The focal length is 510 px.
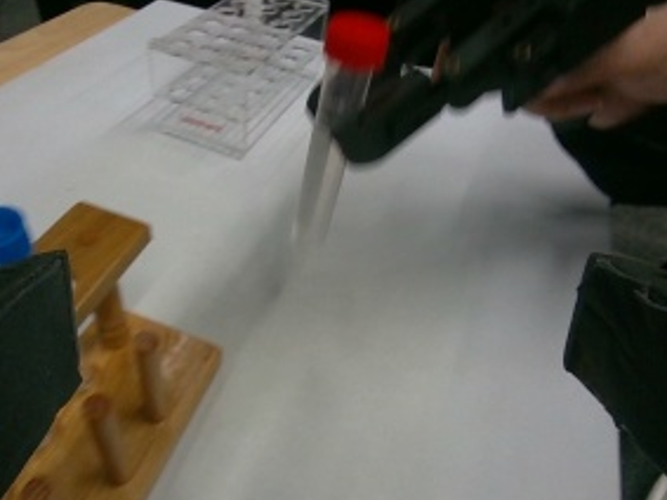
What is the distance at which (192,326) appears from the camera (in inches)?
10.79

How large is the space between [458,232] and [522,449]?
0.152 m

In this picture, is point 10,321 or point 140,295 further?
point 140,295

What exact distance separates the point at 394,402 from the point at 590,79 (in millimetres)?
167

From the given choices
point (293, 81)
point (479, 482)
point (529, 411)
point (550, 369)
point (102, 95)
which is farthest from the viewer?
point (293, 81)

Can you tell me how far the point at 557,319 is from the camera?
322 millimetres

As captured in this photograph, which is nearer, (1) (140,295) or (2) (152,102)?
(1) (140,295)

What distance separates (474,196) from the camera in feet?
1.302

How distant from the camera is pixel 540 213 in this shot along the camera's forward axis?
39.5 centimetres

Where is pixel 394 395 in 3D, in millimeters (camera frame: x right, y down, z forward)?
(30, 74, 266)

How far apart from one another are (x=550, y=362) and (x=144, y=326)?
22.1 cm

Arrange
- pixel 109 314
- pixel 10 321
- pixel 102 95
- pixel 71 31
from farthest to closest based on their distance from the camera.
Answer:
1. pixel 71 31
2. pixel 102 95
3. pixel 109 314
4. pixel 10 321

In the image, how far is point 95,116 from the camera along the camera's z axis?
0.400 meters

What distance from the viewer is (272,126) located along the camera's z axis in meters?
0.426

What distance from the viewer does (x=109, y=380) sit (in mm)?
226

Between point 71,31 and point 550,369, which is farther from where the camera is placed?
point 71,31

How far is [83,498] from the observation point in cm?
19.0

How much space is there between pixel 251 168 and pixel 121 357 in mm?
189

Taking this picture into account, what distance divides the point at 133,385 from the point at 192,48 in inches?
9.57

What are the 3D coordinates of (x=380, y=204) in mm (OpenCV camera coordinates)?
(32, -33, 374)

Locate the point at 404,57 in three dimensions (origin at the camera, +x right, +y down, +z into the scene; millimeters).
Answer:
(27, -76, 208)

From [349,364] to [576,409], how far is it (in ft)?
0.388

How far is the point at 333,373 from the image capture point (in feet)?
0.881
